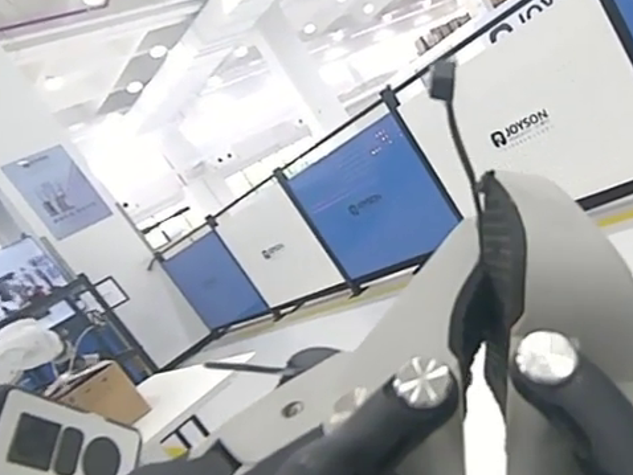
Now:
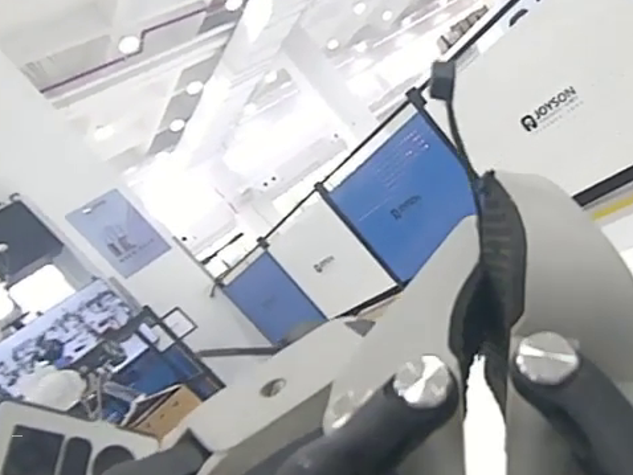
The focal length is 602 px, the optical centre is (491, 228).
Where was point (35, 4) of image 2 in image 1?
out of view
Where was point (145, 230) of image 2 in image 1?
[86, 192]
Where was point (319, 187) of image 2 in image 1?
[279, 172]
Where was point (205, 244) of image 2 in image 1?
[148, 213]
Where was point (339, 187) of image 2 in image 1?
[300, 175]
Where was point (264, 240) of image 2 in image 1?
[212, 218]
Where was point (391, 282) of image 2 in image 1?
[340, 277]
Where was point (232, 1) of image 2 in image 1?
out of view
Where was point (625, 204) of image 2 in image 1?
hidden
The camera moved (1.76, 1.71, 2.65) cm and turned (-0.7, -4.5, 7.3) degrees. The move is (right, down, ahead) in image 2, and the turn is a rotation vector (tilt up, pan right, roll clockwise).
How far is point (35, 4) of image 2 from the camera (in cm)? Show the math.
In image 1: out of view, so can't triangulate
Estimated depth ≈ 511.7 cm
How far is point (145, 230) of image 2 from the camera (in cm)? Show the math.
In image 1: (86, 192)
Lens distortion: too large to triangulate
Estimated depth ≈ 510.8 cm
